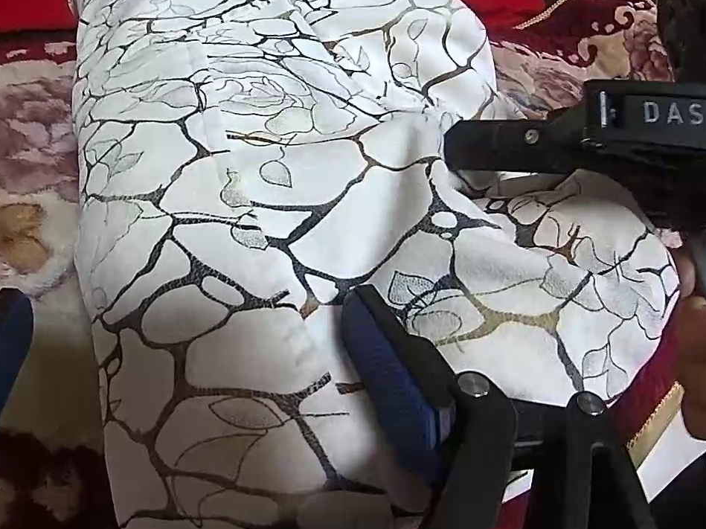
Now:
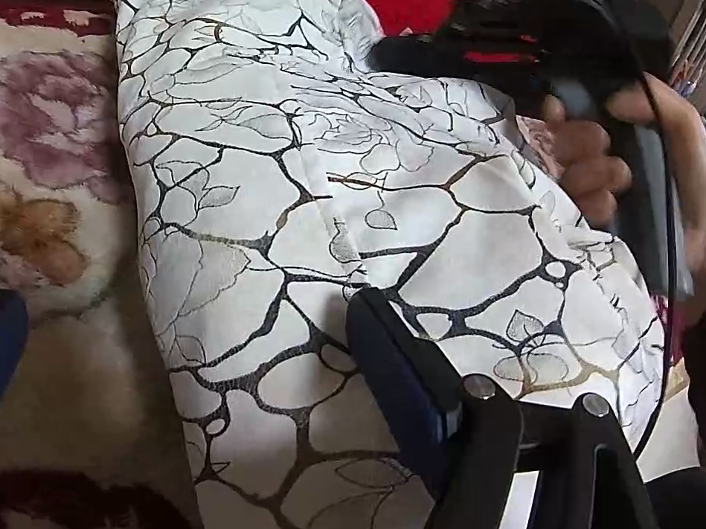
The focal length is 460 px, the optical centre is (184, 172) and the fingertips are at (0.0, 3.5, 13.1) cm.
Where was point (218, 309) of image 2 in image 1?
[114, 256]
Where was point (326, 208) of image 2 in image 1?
[221, 161]
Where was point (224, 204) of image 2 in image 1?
[129, 168]
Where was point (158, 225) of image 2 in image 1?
[84, 199]
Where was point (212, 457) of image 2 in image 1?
[110, 396]
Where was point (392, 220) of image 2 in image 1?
[288, 174]
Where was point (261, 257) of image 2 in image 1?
[153, 207]
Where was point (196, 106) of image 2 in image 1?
[122, 92]
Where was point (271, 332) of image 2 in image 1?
[154, 269]
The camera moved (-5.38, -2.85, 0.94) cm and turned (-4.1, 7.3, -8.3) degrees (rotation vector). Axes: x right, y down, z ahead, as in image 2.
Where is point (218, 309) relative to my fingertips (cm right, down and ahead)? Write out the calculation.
Match in image 1: (114, 256)
Lens distortion: small
Corrected for the turn = (114, 256) rotated by (4.1, -7.3, 8.3) degrees = (44, 209)
Shift in x = 44 - 218 = -174 px
Pixels from centre = 44 - 184 = -140 px
Depth = (focal length × move right - pixels from centre × move ahead) / shift = (460 × (-5.38) - (-140) × 0.94) / (-174) = (-2474.8 - (-131.6)) / (-174) = -2343.2 / (-174) = 13.5 cm
Right of the camera = (x - centre x) × depth / focal length = (218 - 184) × 13.5 / 460 = 1.0 cm
Down from the camera = (y - centre y) × depth / focal length = (309 - 172) × 13.5 / 460 = 4.0 cm
From the fingertips = (right, down, depth) - fingertips = (1.0, 4.0, 13.5) - (0.0, 3.5, 13.1) = (1.0, 0.5, 0.4) cm
Between the fingers? yes
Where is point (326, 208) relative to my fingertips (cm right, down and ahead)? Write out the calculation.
Match in image 1: (221, 161)
Lens distortion: small
Corrected for the turn = (221, 161) rotated by (4.1, -7.3, 8.3) degrees = (166, 129)
Shift in x = 166 - 326 = -160 px
Pixels from centre = 166 - 184 = -18 px
Depth = (focal length × move right - pixels from centre × move ahead) / shift = (460 × (-5.38) - (-18) × 0.94) / (-160) = (-2474.8 - (-16.92)) / (-160) = -2457.88 / (-160) = 15.4 cm
Right of the camera ≈ 4.9 cm
Down from the camera ≈ 1.3 cm
From the fingertips = (right, down, depth) - fingertips = (4.9, 1.3, 15.4) - (0.0, 3.5, 13.1) = (4.9, -2.2, 2.3) cm
Between the fingers? no
